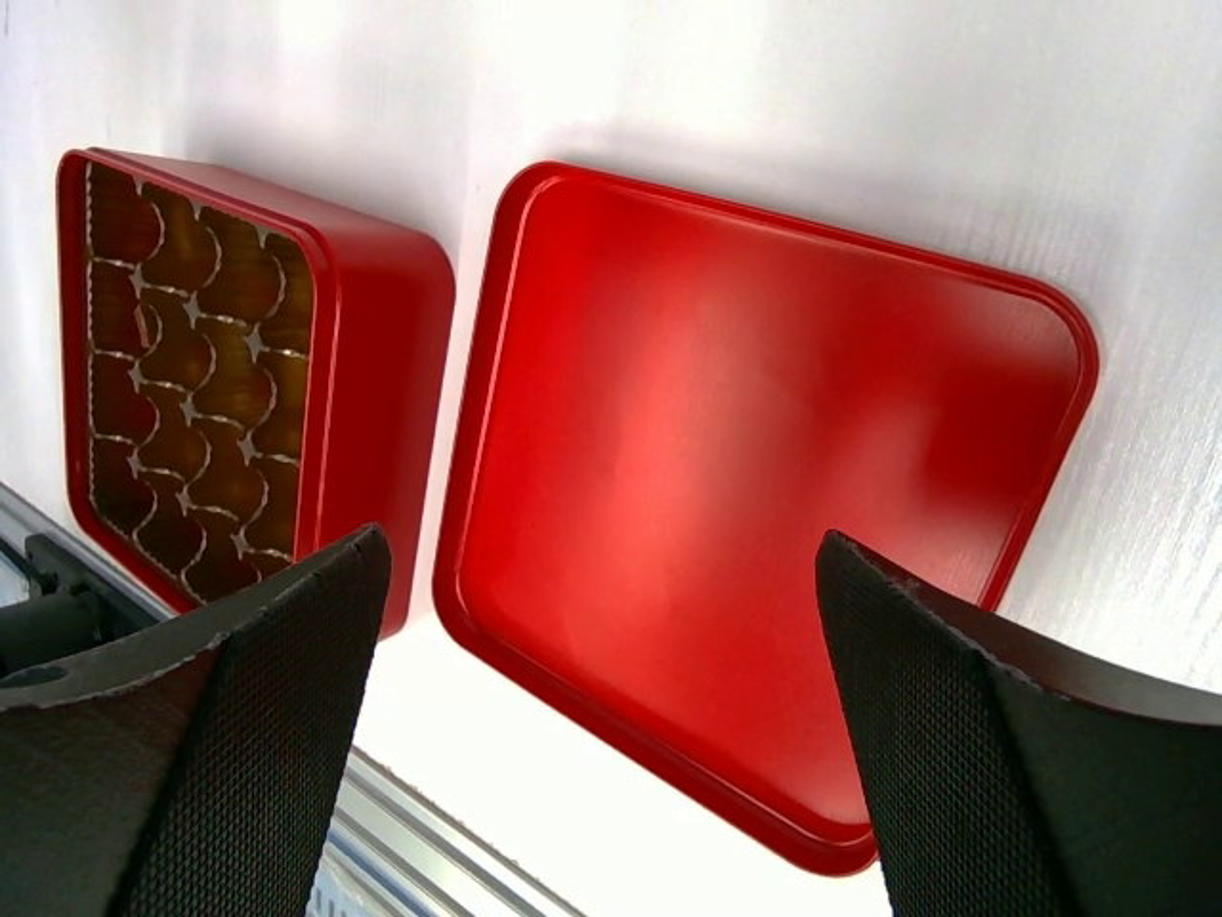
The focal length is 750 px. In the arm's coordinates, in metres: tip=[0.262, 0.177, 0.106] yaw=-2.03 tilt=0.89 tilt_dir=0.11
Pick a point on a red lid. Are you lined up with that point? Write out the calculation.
Red lid: at (711, 383)
Going straight down, the gripper lands at: (774, 477)
Gap right in the picture ≈ -0.020 m
Gap up in the picture ≈ 0.028 m
Picture right, in the arm's axes = (cos(yaw), sin(yaw)) = (cos(-2.03), sin(-2.03)) = (-0.443, -0.896)
Picture up, in the arm's axes = (-sin(yaw), cos(yaw)) = (0.896, -0.443)
Move = gap right · picture right + gap up · picture up = -0.020 · (-0.443, -0.896) + 0.028 · (0.896, -0.443) = (0.034, 0.006) m
New position = tip + move = (0.262, 0.177) + (0.034, 0.006) = (0.296, 0.183) m
Length of the move = √(0.034² + 0.006²) = 0.035 m
Lined up (within 0.02 m)? 0.035 ≥ 0.02, so no
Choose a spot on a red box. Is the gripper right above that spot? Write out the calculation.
Red box: at (256, 329)
Going straight down, the gripper lands at: (774, 477)
Gap right in the picture ≈ -0.181 m
Gap up in the picture ≈ 0.043 m
Picture right, in the arm's axes = (cos(yaw), sin(yaw)) = (cos(-2.03), sin(-2.03)) = (-0.443, -0.896)
Picture up, in the arm's axes = (-sin(yaw), cos(yaw)) = (0.896, -0.443)
Move = gap right · picture right + gap up · picture up = -0.181 · (-0.443, -0.896) + 0.043 · (0.896, -0.443) = (0.119, 0.143) m
New position = tip + move = (0.262, 0.177) + (0.119, 0.143) = (0.381, 0.320) m
Length of the move = √(0.119² + 0.143²) = 0.186 m
Lined up (within 0.02 m)? 0.186 ≥ 0.02, so no
